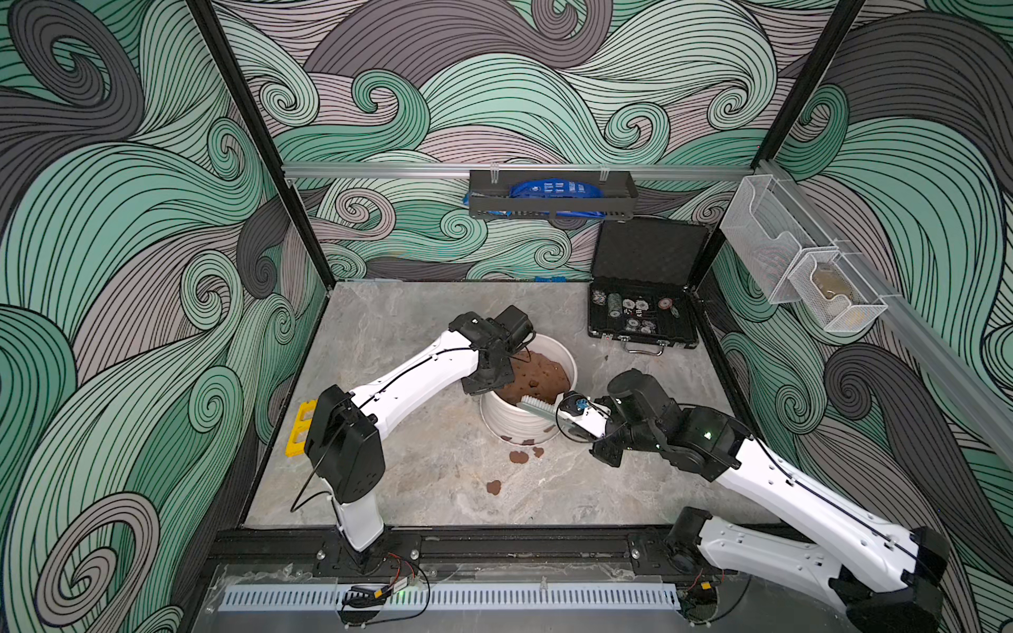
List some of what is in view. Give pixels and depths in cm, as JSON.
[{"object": "open black tool case", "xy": [640, 297], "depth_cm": 119.1}, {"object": "black base rail", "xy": [573, 549], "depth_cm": 77.5}, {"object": "blue item in tray", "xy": [537, 188], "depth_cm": 94.6}, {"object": "white slotted cable duct", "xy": [333, 597], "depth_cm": 70.6}]
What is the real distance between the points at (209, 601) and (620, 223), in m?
1.219
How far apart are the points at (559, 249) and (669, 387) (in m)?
0.509
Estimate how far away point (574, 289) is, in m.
1.217
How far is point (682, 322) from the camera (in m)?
1.113
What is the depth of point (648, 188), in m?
1.030
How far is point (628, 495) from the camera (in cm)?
82.1
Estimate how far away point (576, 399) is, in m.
0.591
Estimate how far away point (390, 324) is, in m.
1.127
